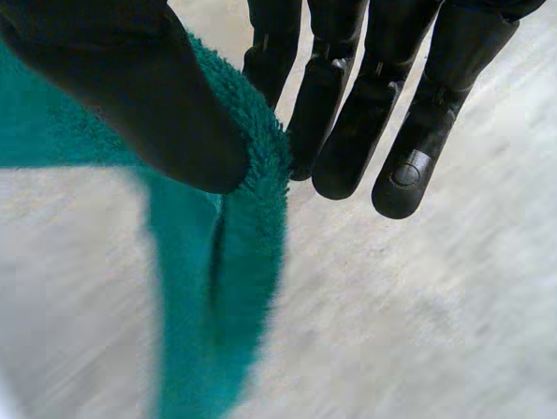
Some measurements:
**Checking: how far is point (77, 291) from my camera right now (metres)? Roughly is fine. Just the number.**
0.60

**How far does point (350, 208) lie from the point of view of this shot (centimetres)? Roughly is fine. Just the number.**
62

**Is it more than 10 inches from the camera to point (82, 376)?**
yep

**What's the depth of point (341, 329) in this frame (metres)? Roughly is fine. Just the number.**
0.56

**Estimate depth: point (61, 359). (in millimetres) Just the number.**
564

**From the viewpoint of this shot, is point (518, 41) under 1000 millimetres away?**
yep

